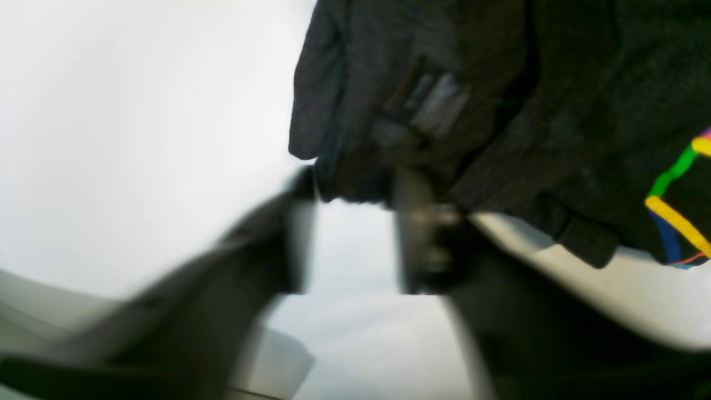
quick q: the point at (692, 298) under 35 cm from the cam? yep
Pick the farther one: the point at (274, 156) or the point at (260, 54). the point at (274, 156)
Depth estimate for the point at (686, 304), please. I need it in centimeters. 17.3 cm
